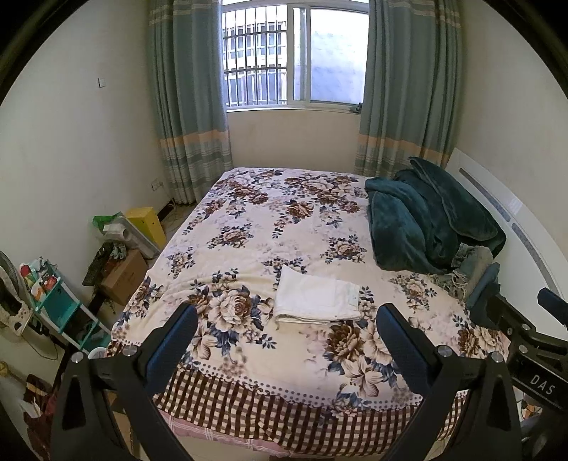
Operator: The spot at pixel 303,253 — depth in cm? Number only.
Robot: 98.4
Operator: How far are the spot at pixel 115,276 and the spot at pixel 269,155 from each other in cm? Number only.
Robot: 163.8
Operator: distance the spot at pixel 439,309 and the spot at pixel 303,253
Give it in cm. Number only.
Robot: 67.7
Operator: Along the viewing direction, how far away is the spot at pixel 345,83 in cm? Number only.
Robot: 146.3
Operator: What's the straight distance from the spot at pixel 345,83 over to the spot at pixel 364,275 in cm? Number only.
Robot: 160.7
